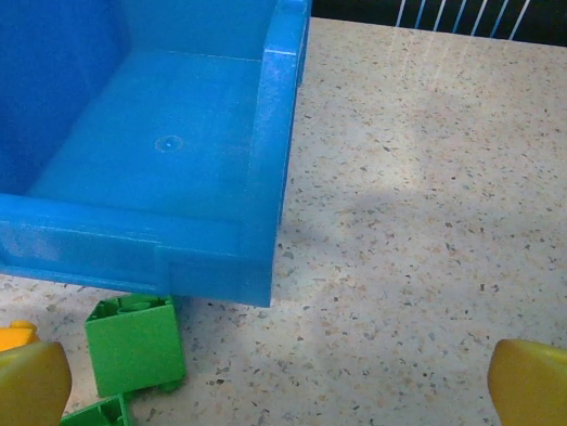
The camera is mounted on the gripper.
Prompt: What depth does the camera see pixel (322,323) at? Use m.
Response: 0.189

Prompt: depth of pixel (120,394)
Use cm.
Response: 14.9

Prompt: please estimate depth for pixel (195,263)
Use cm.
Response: 14.8

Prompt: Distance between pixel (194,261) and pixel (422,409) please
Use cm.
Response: 10.6

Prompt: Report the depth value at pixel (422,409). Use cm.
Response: 16.8

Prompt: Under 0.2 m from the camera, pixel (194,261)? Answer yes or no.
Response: yes

